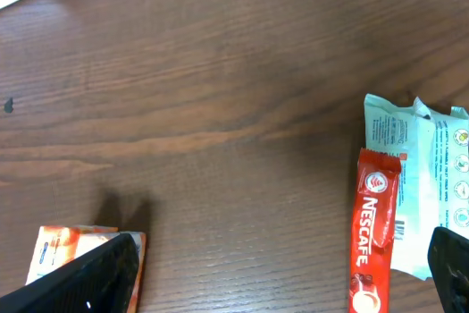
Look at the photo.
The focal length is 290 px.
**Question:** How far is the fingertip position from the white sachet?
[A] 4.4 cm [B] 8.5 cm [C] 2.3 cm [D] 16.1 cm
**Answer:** [D] 16.1 cm

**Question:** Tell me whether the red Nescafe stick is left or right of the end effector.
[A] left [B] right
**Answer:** [B] right

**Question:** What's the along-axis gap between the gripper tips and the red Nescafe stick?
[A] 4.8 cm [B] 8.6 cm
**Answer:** [B] 8.6 cm

